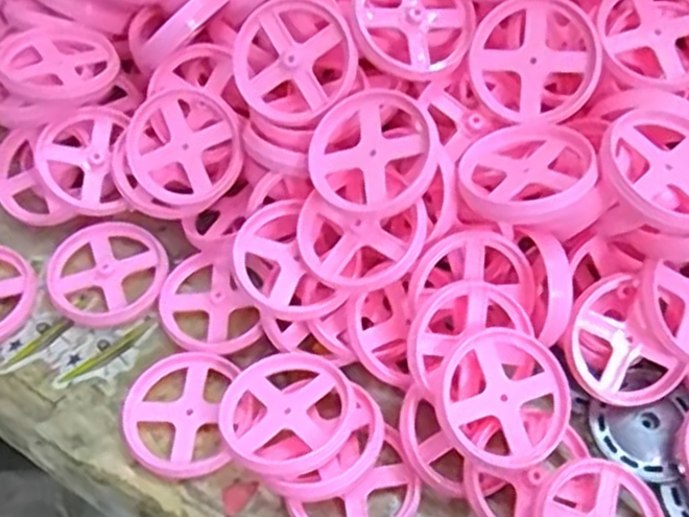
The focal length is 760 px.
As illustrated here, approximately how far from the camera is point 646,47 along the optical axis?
392 millimetres

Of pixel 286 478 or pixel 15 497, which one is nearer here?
pixel 286 478

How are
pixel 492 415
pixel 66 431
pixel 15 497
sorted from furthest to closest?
pixel 15 497
pixel 66 431
pixel 492 415

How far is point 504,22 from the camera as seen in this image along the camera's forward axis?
398 millimetres

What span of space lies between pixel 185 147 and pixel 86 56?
3.70 inches

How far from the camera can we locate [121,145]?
1.494ft

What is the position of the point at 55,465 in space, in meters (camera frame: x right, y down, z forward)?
(-0.142, 0.102, 0.383)

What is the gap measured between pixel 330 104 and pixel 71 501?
416mm

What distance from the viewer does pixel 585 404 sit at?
0.383 meters

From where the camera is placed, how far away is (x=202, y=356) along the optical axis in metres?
0.406

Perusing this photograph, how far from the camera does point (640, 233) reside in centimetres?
36.5

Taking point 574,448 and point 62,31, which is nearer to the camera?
point 574,448

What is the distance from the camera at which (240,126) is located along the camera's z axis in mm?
430

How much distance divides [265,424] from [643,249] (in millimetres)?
202

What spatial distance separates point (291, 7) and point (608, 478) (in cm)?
28.7

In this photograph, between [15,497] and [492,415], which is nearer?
[492,415]

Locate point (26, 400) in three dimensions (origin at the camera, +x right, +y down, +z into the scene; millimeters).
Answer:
(-163, 73, 401)

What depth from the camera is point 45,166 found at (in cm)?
45.5

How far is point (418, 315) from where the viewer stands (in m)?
0.360

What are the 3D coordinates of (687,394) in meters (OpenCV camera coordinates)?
(0.175, 0.069, 0.379)

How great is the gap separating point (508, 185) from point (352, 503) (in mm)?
168

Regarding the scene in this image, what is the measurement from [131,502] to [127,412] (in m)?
0.044

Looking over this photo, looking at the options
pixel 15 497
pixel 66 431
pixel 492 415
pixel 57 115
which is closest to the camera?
pixel 492 415
